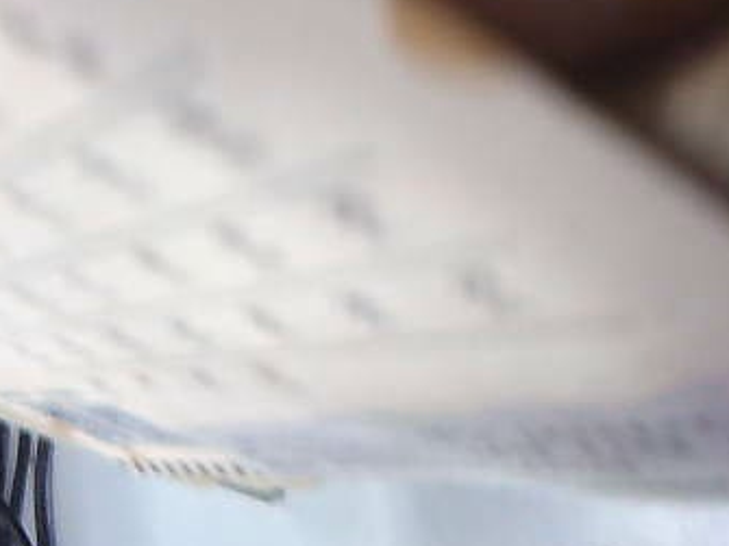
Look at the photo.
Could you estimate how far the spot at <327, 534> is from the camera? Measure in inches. 8 in
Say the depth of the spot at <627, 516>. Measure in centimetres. 14 cm
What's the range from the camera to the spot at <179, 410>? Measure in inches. 5 in
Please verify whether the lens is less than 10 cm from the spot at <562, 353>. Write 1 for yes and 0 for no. 1
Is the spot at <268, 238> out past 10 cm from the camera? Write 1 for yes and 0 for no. 0
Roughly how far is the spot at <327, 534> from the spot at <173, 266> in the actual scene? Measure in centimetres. 14 cm
